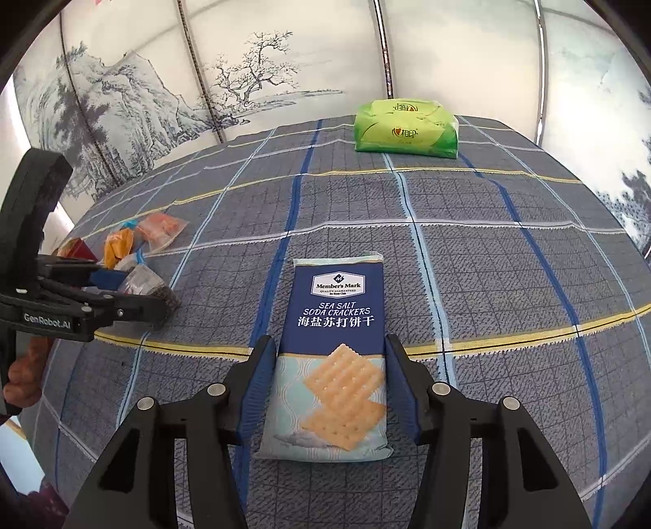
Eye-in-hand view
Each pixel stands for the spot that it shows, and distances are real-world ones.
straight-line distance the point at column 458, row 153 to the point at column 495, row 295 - 23.7 cm
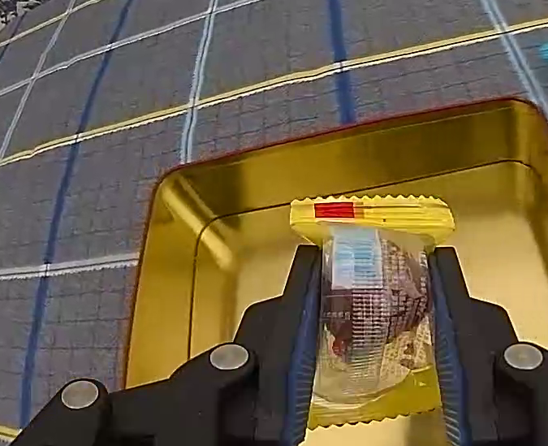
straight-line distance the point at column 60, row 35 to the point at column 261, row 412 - 51.4 cm
